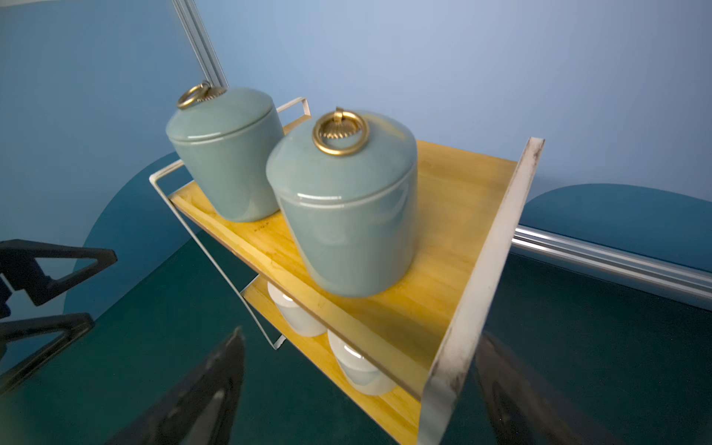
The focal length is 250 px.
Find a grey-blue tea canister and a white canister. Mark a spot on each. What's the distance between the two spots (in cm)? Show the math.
Grey-blue tea canister: pixel (342, 165), depth ≈ 10.2 cm
White canister: pixel (297, 317), depth ≈ 28.4 cm
Offset across the image ≈ 14.2 cm
Depth offset = 28.4 - 10.2 = 18.2 cm
Straight-line distance = √(offset across the image² + depth offset²) = √(14.2² + 18.2²) = 23.1 cm
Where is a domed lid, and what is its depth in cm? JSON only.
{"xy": [216, 112], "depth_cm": 16.3}
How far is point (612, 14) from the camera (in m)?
0.300
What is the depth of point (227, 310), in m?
0.542
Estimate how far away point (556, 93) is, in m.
0.366
